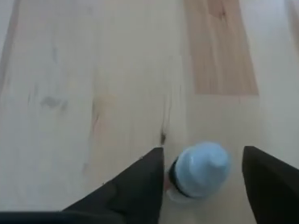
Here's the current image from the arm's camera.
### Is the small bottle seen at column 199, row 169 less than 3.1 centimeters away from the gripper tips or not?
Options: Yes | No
Yes

